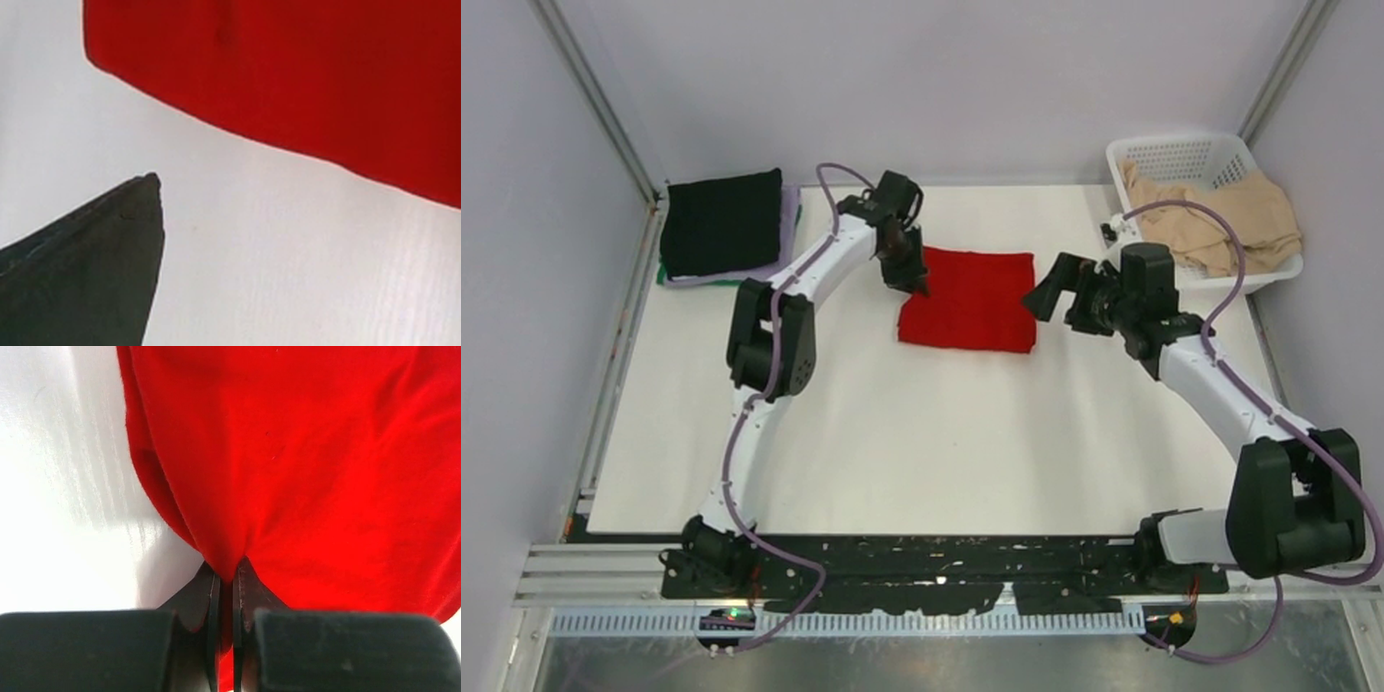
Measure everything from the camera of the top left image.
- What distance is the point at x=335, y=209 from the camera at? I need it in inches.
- Roughly 12.6 in.
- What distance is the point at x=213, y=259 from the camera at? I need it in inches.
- Roughly 14.4 in.
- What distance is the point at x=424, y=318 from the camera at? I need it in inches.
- Roughly 11.4 in.
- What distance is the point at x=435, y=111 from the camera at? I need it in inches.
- Roughly 10.5 in.
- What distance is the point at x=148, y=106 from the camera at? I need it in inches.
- Roughly 15.6 in.
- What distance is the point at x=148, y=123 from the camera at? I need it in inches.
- Roughly 15.6 in.
